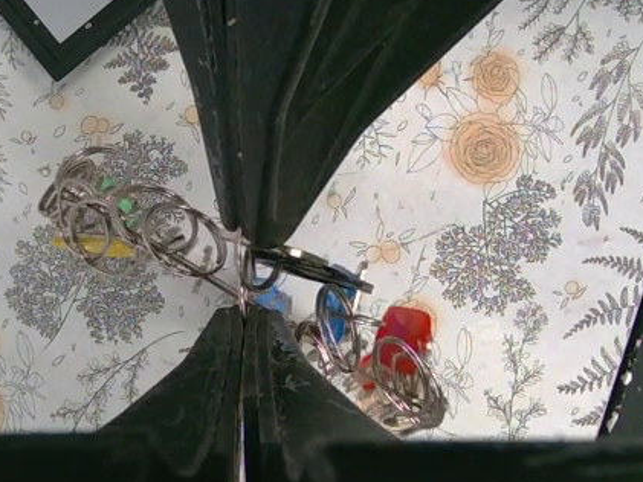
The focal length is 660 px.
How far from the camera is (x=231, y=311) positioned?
0.136 meters

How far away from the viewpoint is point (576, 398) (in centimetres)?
37.4

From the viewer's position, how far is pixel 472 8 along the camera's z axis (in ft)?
0.392

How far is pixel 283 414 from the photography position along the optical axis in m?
0.084

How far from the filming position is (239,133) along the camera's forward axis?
0.111m

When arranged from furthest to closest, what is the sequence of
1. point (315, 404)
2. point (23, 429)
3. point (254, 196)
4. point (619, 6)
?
1. point (619, 6)
2. point (23, 429)
3. point (254, 196)
4. point (315, 404)

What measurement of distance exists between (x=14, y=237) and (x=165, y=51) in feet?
0.451

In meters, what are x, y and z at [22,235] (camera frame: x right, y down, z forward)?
(-0.171, -0.003, 0.361)

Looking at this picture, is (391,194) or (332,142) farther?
(391,194)

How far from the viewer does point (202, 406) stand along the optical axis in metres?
0.086

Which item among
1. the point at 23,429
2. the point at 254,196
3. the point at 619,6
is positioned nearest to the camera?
the point at 254,196

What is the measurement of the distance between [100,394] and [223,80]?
0.299 meters

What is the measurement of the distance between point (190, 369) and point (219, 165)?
40 millimetres

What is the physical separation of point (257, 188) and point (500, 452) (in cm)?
8.8

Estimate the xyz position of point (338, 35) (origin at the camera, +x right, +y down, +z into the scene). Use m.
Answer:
(0.002, -0.033, 0.105)

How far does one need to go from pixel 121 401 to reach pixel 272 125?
29.7cm

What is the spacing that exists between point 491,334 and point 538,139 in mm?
113

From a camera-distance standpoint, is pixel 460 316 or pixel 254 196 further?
pixel 460 316

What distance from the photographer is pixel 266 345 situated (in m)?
0.115

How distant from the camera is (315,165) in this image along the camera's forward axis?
126mm

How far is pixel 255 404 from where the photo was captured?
8.8 cm

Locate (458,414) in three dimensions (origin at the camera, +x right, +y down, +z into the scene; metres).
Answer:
(0.075, 0.096, 0.371)
